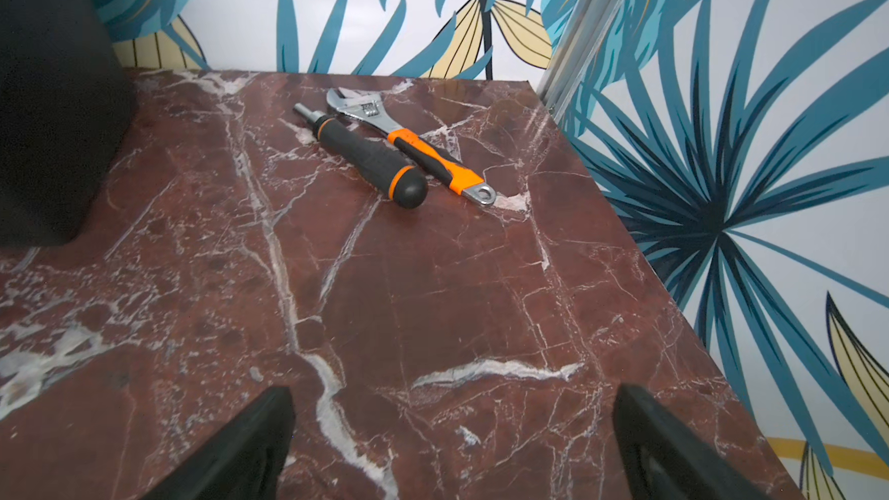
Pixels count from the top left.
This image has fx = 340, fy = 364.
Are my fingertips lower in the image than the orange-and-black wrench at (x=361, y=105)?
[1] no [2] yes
[2]
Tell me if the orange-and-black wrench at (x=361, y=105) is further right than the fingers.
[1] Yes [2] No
[2]
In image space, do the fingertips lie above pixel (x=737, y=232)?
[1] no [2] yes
[1]
